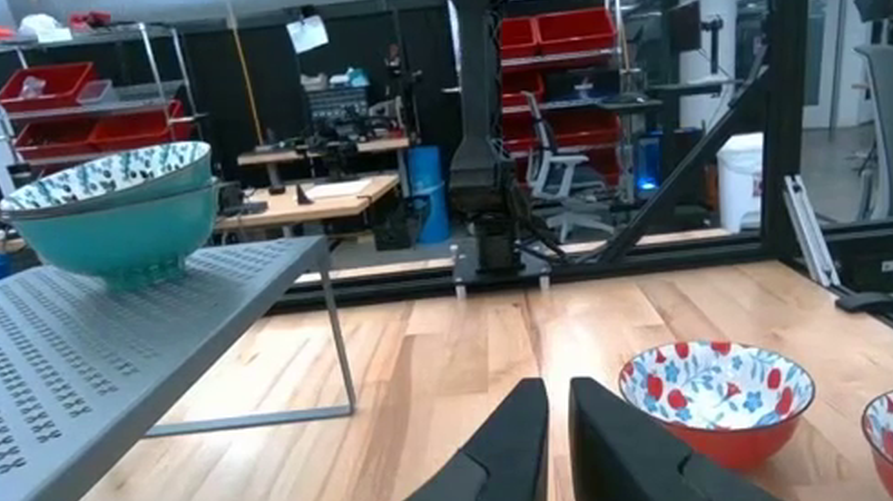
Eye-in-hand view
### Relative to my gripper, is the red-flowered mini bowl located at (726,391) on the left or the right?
Right, no doubt.

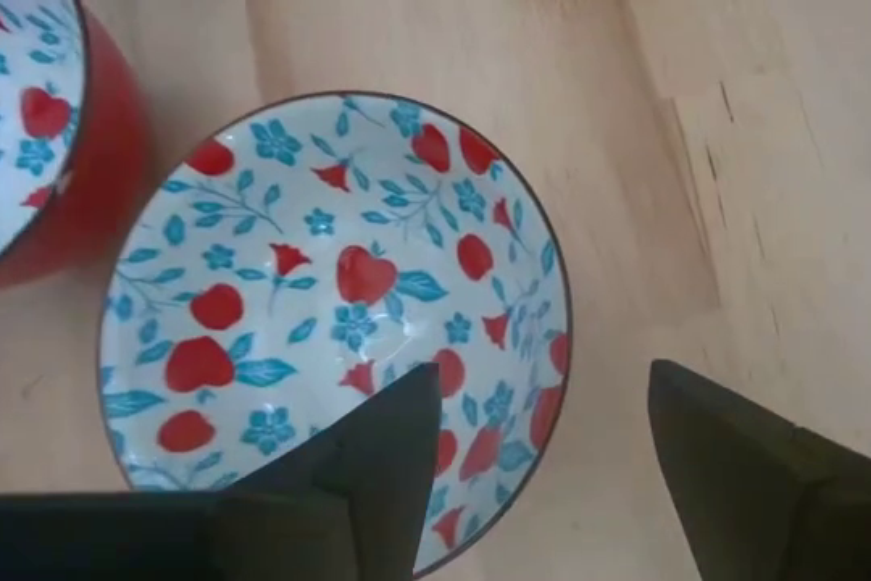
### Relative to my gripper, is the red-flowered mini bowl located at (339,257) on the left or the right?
Left, no doubt.

